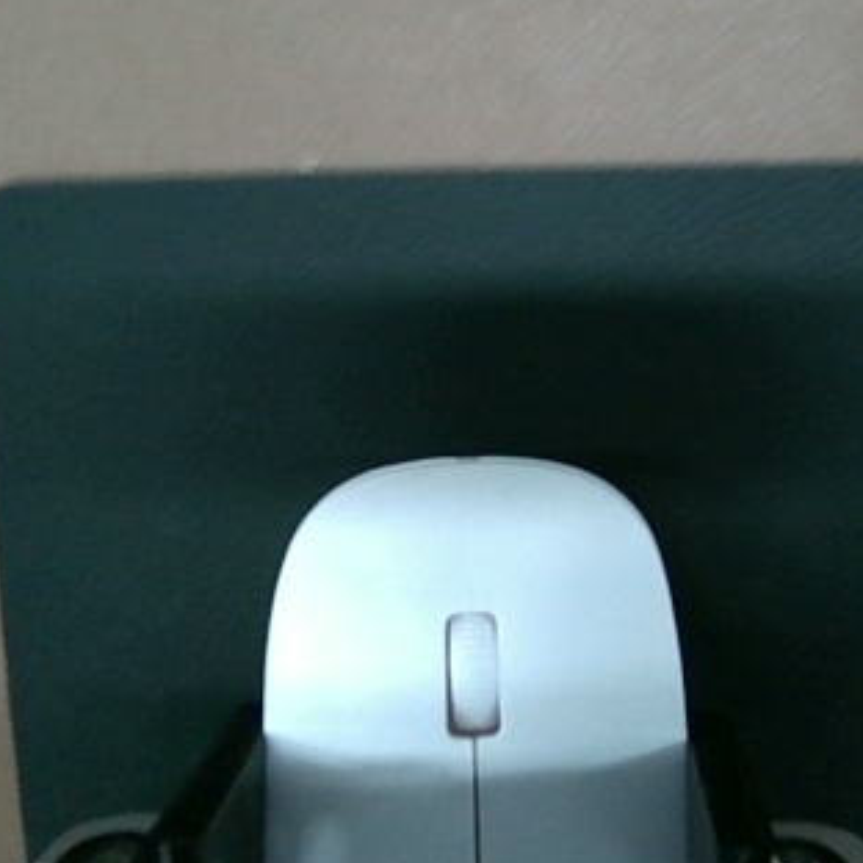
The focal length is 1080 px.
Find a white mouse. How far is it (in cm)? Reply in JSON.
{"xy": [474, 706], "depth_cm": 13.9}
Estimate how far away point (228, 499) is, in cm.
16.8
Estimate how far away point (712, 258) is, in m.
0.159
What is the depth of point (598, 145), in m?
0.158
